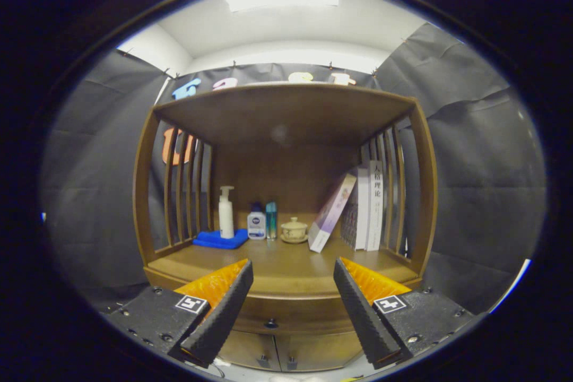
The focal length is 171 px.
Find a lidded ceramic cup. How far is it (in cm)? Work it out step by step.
Location: (294, 230)
Edge pixels: (281, 230), (307, 230)
Apparent size = 307 - 281 = 26 px
Physical size: about 7.5 cm
Depth = focal length * physical size / apparent size = 171 * 7.5 / 26 = 49.3 cm
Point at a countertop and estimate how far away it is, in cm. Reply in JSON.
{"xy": [289, 268], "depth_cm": 31.7}
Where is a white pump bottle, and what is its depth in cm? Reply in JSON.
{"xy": [226, 212], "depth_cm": 48.0}
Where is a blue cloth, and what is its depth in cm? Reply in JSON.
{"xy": [220, 239], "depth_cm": 41.8}
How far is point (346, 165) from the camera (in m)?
0.554
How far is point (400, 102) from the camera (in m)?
0.229
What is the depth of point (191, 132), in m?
0.379
